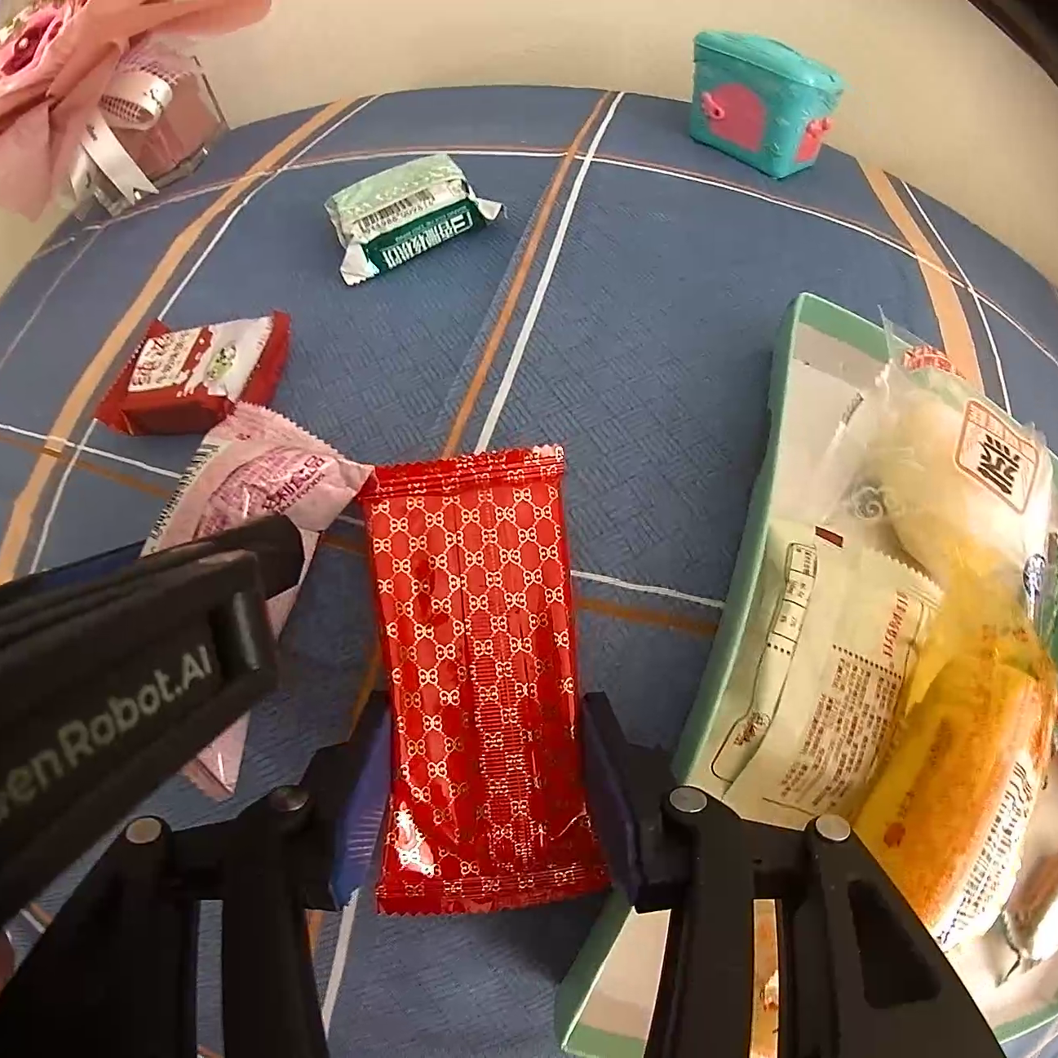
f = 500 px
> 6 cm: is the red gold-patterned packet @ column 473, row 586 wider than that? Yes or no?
no
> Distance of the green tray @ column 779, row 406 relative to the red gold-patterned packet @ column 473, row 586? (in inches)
4 in
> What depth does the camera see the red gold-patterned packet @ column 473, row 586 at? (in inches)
5 in
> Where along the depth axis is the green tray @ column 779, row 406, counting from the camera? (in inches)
5 in
